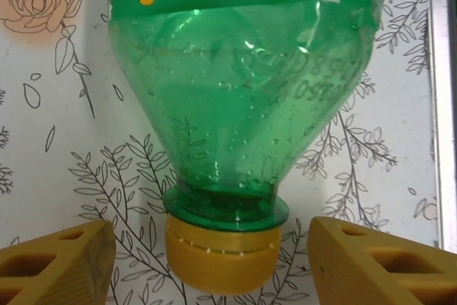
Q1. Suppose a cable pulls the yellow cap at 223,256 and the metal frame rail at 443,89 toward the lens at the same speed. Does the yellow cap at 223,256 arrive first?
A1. yes

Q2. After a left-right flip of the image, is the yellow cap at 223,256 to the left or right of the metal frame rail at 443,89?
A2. right

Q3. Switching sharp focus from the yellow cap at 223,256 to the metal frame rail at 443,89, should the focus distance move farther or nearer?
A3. farther

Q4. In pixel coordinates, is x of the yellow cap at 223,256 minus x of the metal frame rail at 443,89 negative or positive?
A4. negative

